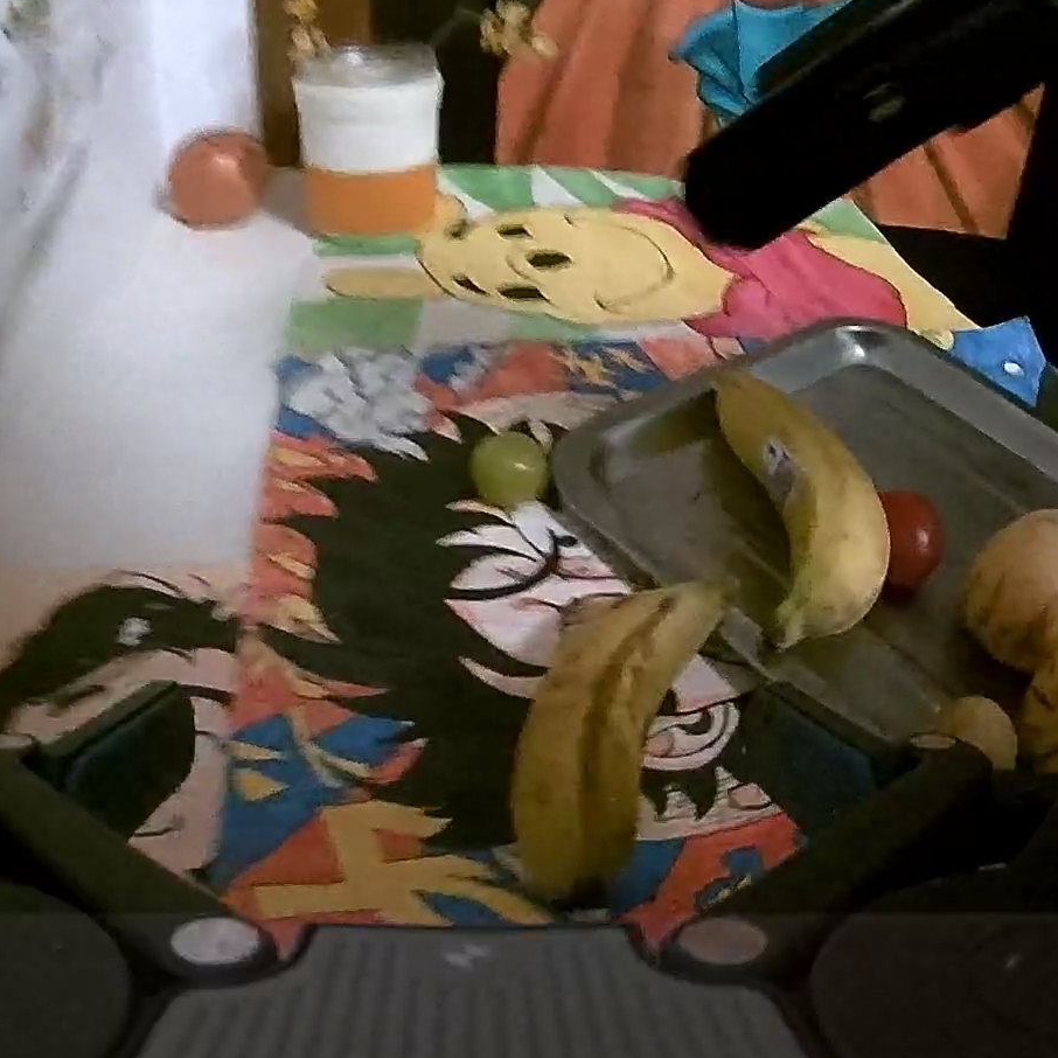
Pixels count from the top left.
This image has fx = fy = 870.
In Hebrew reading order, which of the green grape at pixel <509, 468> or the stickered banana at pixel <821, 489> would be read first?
the stickered banana
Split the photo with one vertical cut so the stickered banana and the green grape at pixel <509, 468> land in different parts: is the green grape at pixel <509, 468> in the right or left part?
left
